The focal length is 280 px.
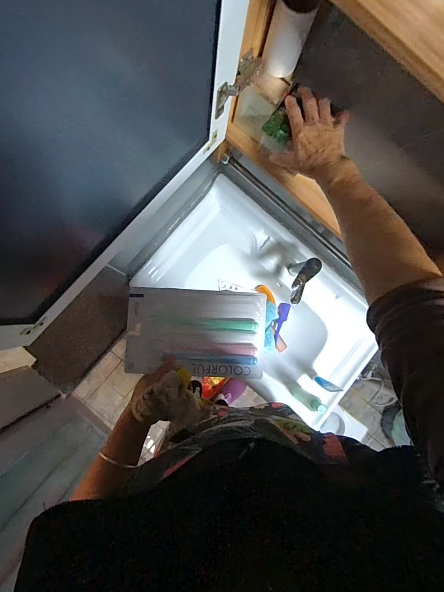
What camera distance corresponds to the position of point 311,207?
54.0cm

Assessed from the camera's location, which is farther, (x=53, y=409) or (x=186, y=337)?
(x=53, y=409)

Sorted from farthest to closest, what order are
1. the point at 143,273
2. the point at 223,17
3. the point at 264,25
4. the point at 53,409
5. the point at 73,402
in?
1. the point at 73,402
2. the point at 53,409
3. the point at 143,273
4. the point at 264,25
5. the point at 223,17

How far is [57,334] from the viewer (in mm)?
1452

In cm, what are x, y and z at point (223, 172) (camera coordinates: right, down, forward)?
(0.6, -38.9, 89.4)

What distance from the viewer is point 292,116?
0.440 meters

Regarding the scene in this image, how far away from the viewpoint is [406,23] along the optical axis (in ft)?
0.827

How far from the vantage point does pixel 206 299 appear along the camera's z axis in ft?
1.638

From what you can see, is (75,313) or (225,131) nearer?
(225,131)

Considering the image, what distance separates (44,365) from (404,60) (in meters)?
1.679

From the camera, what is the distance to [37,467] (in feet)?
3.574

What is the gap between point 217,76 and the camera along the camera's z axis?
1.189 feet

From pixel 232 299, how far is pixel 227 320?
0.038m

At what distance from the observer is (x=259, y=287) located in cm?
109.4

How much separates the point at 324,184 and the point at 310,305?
2.235 feet

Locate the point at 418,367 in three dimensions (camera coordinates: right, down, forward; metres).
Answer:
(0.169, 0.062, 0.244)

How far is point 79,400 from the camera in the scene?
4.976 ft

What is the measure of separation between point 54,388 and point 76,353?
19.8 cm

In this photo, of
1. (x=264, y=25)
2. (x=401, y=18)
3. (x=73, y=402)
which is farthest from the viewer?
(x=73, y=402)

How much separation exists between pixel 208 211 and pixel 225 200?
6.6 centimetres

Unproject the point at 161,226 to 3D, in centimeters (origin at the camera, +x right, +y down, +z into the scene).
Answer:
(-19.4, -22.2, 90.0)

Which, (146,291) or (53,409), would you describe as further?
(53,409)

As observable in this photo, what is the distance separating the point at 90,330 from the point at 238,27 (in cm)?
150.7
